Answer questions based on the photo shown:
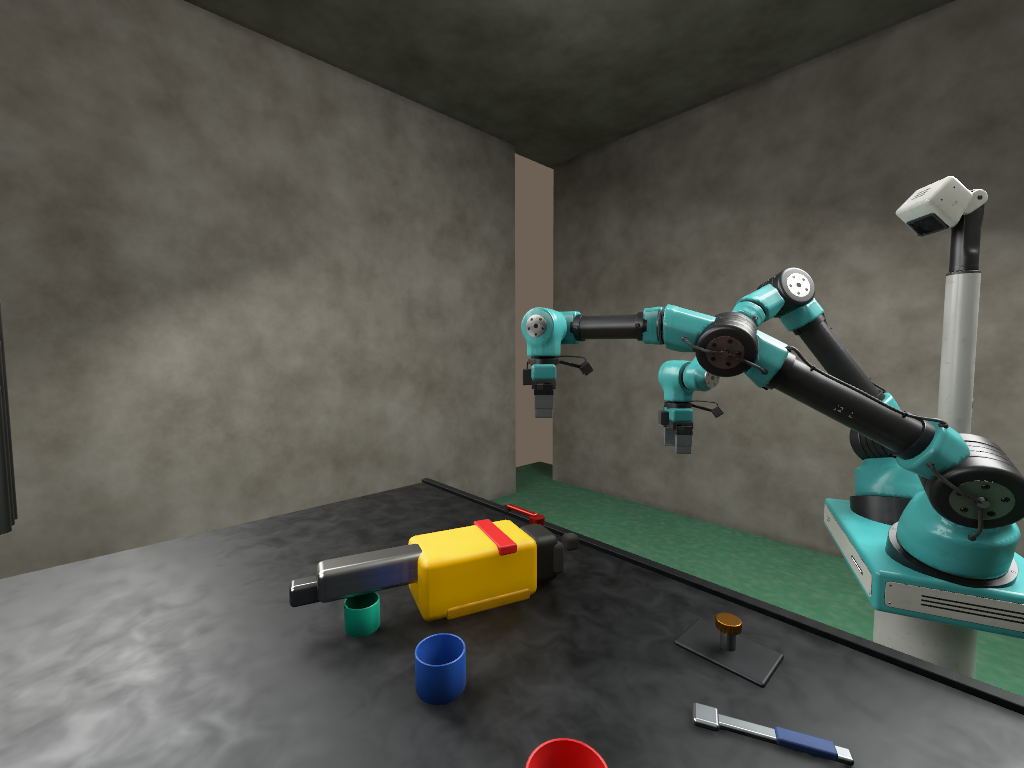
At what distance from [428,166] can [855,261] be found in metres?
2.803

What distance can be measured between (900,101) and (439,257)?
2.848 meters

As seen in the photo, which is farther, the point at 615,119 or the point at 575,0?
the point at 615,119

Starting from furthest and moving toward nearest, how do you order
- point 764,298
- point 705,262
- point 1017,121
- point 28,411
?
point 705,262, point 1017,121, point 28,411, point 764,298

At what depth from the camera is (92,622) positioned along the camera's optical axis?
758 millimetres

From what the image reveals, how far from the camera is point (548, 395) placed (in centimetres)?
95.3

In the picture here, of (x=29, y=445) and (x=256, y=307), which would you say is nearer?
(x=29, y=445)

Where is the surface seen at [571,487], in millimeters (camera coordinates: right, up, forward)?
(552, -960, 4119)

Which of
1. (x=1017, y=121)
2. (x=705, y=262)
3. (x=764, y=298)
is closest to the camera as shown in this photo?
(x=764, y=298)

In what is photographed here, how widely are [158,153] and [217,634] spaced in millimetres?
2456

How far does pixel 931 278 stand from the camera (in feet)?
7.671

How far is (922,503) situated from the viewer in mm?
858

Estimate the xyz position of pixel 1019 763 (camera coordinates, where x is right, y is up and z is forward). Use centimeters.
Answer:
(56.3, -42.1, 49.3)

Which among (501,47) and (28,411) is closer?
(28,411)

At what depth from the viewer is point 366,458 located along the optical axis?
298.6 centimetres

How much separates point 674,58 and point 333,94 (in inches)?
81.84

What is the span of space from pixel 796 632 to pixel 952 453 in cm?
40.6

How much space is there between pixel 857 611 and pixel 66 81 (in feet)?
14.275

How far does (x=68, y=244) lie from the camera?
1.977 m

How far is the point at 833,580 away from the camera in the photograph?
2.418 metres

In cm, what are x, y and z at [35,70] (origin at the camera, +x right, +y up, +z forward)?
(-202.4, 133.2, 188.6)

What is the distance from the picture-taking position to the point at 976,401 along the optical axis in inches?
88.18

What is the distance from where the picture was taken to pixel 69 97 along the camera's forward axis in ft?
6.424
